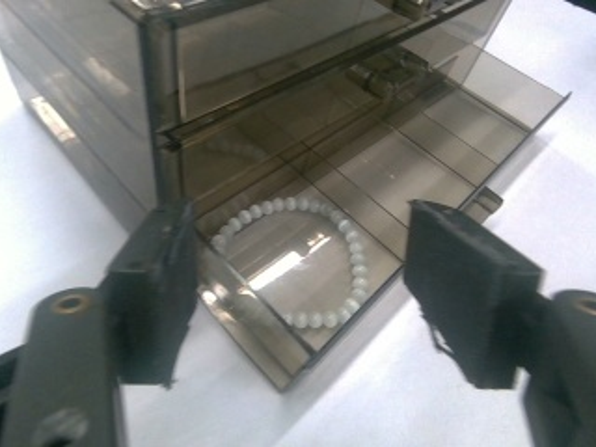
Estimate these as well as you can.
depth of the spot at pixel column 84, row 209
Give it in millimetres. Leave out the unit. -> 168
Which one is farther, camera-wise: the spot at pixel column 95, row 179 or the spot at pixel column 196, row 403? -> spot at pixel column 95, row 179
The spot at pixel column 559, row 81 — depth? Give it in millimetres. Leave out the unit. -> 316
